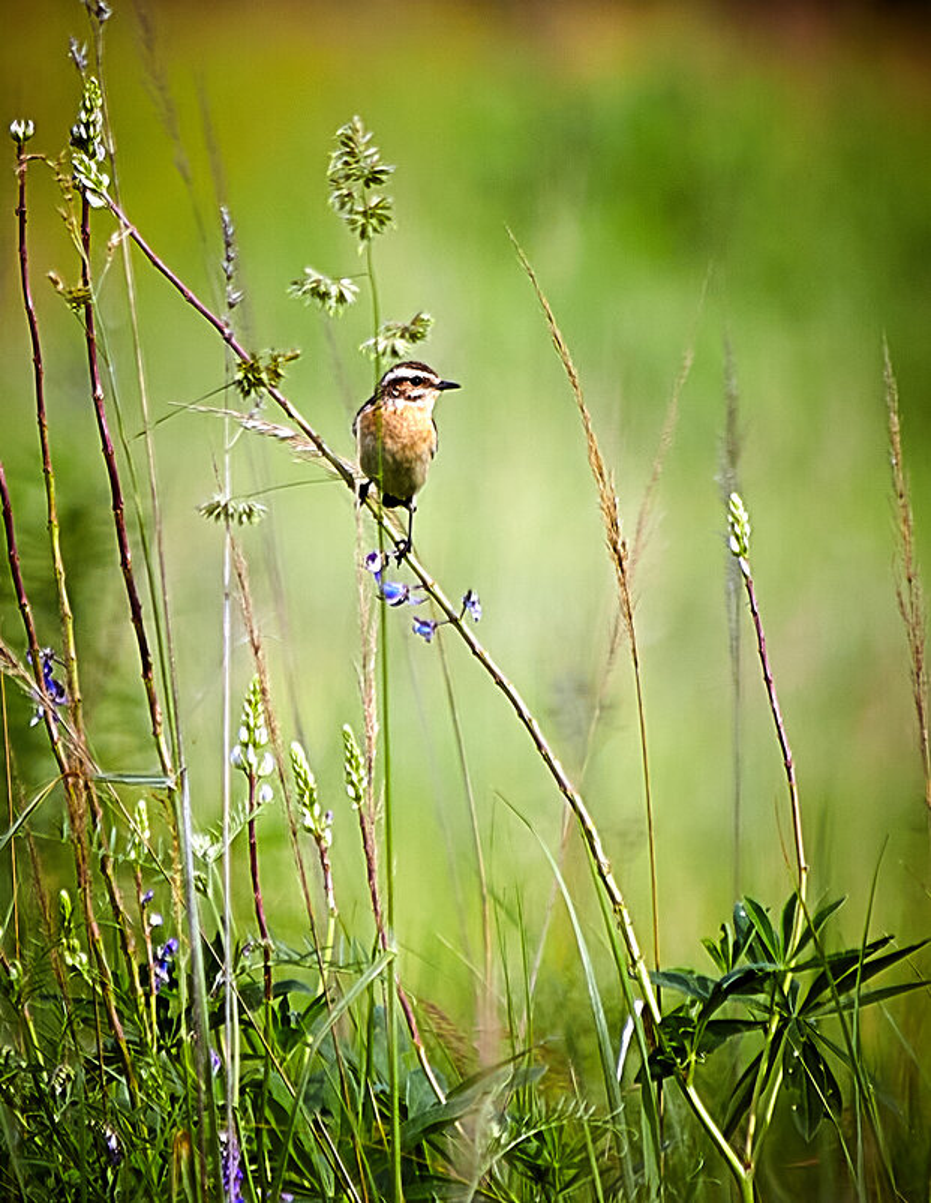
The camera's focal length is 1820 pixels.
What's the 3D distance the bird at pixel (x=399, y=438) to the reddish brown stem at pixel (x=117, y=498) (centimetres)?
24
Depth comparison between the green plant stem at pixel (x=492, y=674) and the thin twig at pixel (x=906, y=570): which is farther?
thin twig
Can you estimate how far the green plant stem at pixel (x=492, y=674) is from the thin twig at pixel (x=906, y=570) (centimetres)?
39
